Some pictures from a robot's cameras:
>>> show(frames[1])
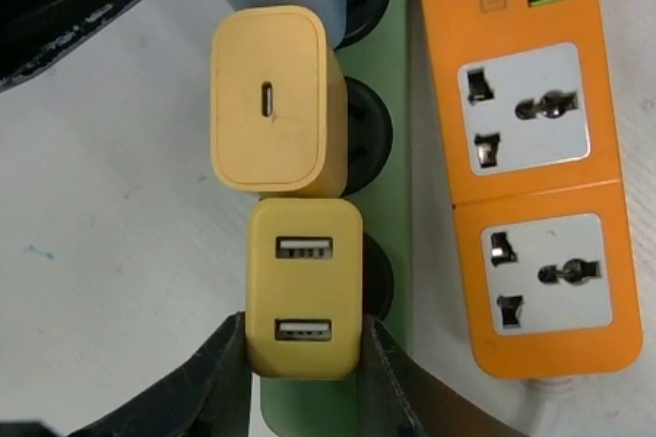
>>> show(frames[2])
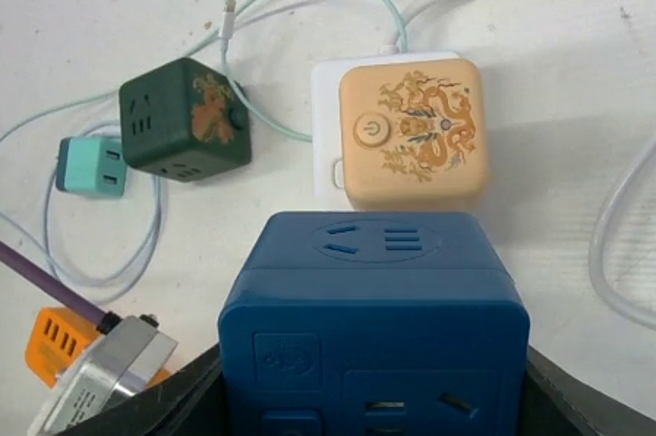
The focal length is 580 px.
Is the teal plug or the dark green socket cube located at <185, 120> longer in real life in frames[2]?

dark green socket cube

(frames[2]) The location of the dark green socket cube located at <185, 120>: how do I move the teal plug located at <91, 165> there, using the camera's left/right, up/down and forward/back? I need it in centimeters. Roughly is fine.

right by 9, up by 1 and back by 8

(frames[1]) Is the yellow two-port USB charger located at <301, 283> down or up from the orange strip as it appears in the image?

down

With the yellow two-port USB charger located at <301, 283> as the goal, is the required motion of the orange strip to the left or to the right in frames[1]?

left

